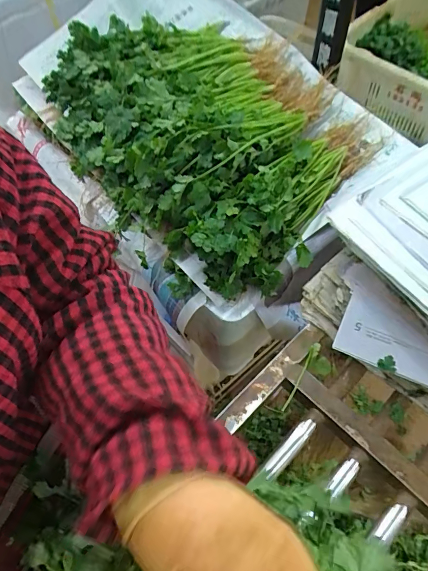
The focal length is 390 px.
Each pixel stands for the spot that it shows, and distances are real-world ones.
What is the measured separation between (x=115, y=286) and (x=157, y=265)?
256mm

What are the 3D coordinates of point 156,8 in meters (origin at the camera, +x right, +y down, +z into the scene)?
(-0.092, -0.441, 0.626)

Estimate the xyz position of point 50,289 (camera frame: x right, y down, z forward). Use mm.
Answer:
(-114, 3, 273)

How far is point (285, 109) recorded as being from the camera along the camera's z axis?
55.5 cm

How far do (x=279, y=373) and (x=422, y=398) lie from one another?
0.537ft

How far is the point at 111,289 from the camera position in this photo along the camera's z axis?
293mm

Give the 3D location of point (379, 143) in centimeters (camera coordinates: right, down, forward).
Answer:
(25.0, -21.4, 59.1)

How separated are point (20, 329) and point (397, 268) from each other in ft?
1.106

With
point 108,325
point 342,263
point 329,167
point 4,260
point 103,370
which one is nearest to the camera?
point 4,260

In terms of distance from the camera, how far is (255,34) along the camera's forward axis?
2.051 ft

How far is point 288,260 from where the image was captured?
0.549 metres

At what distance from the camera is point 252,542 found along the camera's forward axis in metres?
0.183

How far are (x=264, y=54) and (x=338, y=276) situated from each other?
365mm

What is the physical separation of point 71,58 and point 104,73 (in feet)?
0.216

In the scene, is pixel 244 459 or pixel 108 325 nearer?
pixel 244 459

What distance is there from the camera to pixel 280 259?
1.756ft

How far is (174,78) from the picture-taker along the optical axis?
53.0cm

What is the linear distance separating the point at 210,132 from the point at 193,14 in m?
0.307

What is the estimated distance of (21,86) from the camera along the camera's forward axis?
2.132ft

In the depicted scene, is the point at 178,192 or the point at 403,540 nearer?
the point at 178,192

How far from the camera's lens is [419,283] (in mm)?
376

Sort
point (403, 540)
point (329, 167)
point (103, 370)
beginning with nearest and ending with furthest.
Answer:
point (103, 370), point (329, 167), point (403, 540)
